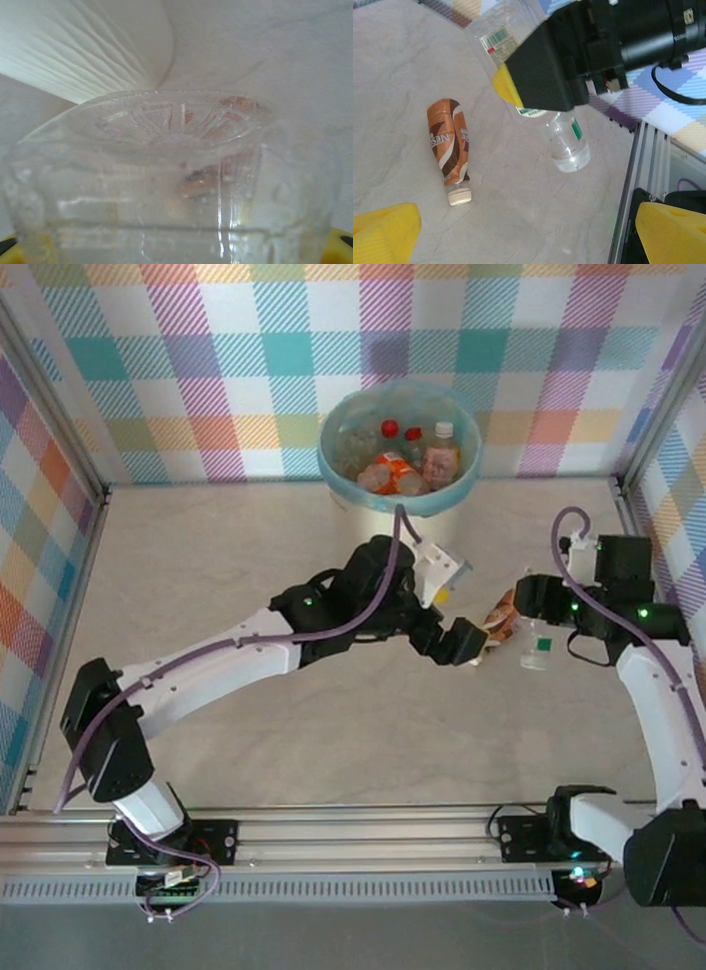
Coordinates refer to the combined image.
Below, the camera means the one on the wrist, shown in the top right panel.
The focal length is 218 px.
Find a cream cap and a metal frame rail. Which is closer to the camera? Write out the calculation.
Cream cap: at (459, 197), depth: about 30.7 cm
Metal frame rail: at (640, 181), depth: about 46.3 cm
Comparison: 30.7 < 46.3
Closer to the camera: cream cap
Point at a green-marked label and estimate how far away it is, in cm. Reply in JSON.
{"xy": [576, 130], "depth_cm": 21.4}
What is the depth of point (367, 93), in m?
0.38
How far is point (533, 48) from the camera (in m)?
0.14
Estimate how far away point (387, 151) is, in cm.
33.8
